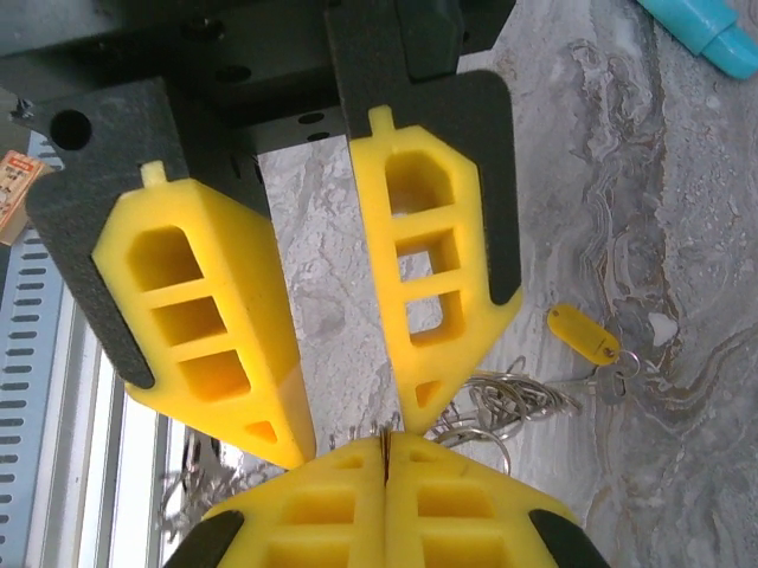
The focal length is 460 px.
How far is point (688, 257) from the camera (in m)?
0.31
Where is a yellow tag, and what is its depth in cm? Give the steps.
Location: (570, 324)
Edges: (551, 311), (616, 358)
Size in the image = √((616 - 551)² + (358 - 311)²) = 80 px
Actual size ≈ 4.8 cm
Distance from the camera = focal length · actual size / size in the image = 460 · 4.8 / 80 = 27.6 cm
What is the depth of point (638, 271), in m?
0.30
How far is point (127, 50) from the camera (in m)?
0.07
